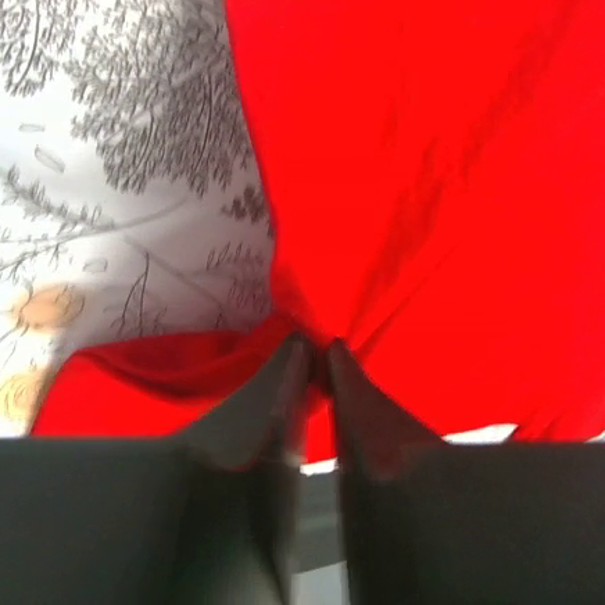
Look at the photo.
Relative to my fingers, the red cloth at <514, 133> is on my right.
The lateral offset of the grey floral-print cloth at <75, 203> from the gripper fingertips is 7 cm left.
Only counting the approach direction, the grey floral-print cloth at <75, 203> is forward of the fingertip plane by 3 cm.
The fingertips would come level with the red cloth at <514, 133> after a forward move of 11 cm.
